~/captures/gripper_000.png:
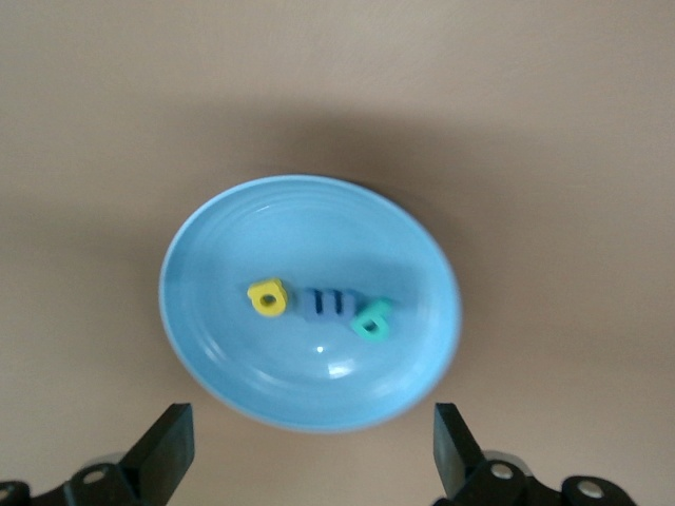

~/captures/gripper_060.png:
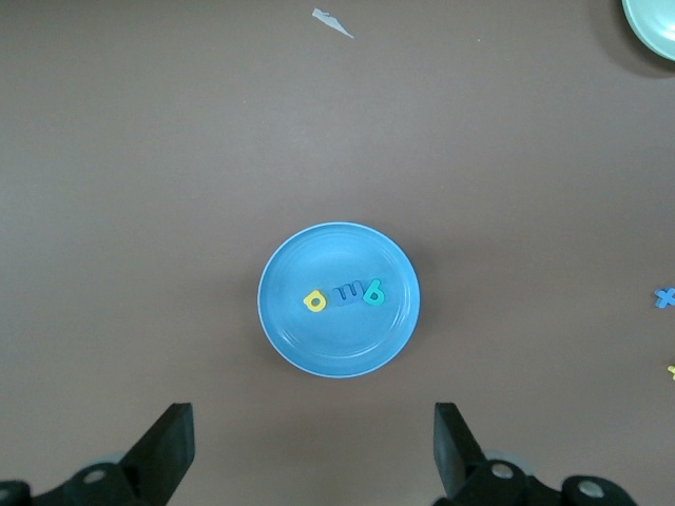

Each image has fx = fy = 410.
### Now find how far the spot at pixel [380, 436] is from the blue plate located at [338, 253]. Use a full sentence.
The 3D distance between the blue plate located at [338, 253] and the spot at pixel [380, 436] comes to 26.2 cm.

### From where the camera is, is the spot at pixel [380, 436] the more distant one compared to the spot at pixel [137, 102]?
yep

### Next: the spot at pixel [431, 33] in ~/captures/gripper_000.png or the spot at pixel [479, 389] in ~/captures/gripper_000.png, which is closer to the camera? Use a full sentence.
Between the spot at pixel [431, 33] in ~/captures/gripper_000.png and the spot at pixel [479, 389] in ~/captures/gripper_000.png, the one more in the foreground is the spot at pixel [431, 33] in ~/captures/gripper_000.png.

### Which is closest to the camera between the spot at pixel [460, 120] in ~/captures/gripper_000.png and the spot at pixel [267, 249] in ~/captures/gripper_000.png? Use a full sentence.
In the depth comparison of the spot at pixel [460, 120] in ~/captures/gripper_000.png and the spot at pixel [267, 249] in ~/captures/gripper_000.png, the closer one is the spot at pixel [460, 120] in ~/captures/gripper_000.png.

